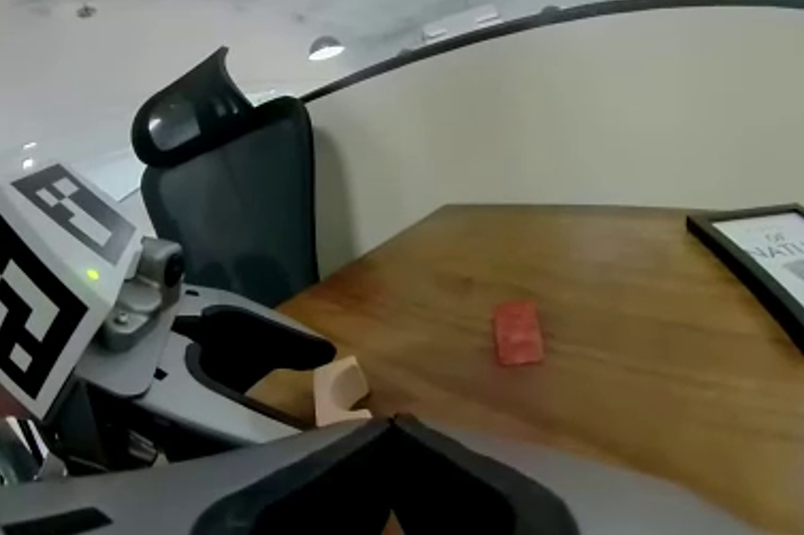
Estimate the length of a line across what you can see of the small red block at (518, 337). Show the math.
Real size ≈ 4.2 cm
Opposite edges: (514, 301), (521, 362)
Apparent size = √((521 - 514)² + (362 - 301)²) = 61 px
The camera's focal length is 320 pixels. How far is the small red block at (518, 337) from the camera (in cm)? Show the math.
Depth = focal length × real size / apparent size = 320 × 4.2 / 61 = 22.0 cm
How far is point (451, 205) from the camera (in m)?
0.570
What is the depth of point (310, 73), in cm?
531.9
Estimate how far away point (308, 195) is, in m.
0.566
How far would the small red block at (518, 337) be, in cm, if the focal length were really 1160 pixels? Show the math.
Depth = focal length × real size / apparent size = 1160 × 4.2 / 61 = 79.9 cm
